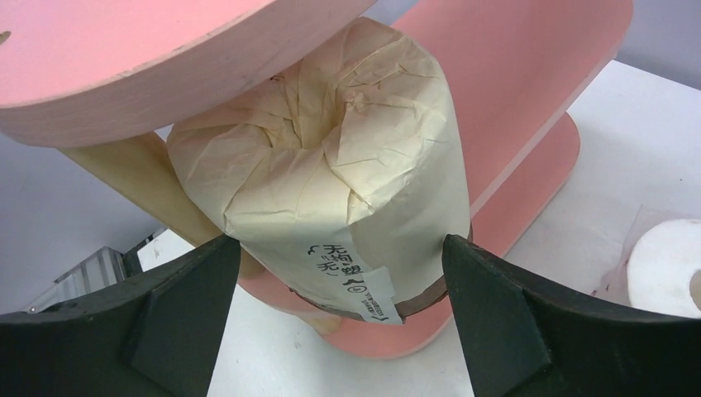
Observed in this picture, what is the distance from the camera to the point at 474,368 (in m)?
0.113

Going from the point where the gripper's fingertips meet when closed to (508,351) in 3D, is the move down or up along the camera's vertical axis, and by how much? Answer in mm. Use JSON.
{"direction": "down", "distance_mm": 20}

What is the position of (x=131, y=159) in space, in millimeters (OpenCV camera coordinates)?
(-86, -15, 142)

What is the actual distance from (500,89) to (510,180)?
17.2 centimetres

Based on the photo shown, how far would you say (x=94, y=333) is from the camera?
0.205ft

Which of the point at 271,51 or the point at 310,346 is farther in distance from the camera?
the point at 310,346

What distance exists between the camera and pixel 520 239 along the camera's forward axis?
39.4 centimetres

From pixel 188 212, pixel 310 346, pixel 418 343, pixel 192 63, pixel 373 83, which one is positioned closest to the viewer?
pixel 192 63

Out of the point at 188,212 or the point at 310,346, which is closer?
the point at 188,212

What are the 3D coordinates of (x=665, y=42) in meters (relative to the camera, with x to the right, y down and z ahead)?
(0.391, -0.191, 0.437)

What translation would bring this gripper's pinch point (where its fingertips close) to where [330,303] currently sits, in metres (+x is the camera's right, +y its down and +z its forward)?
(-0.005, 0.030, 0.014)

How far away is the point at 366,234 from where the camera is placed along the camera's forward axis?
11.9 centimetres

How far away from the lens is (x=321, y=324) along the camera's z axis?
34.0cm

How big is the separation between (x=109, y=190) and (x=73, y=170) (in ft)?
0.181

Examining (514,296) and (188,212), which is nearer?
(514,296)

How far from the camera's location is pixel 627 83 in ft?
1.510

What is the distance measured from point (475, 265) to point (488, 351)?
0.025 meters

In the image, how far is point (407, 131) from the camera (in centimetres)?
11.8

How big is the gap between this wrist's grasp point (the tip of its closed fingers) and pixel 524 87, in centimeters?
19.6

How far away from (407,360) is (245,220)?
30.0 centimetres

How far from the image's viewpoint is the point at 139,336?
0.250 ft

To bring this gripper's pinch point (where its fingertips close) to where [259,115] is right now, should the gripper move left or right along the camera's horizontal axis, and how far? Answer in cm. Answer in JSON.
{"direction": "left", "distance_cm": 3.0}

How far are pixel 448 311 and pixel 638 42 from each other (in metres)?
0.436

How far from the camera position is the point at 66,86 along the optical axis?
8.1 cm

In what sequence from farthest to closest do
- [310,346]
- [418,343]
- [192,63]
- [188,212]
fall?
[310,346] > [418,343] > [188,212] > [192,63]

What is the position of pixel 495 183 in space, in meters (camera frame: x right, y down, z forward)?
(0.095, -0.010, 0.230)

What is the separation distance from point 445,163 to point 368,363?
30.4 cm
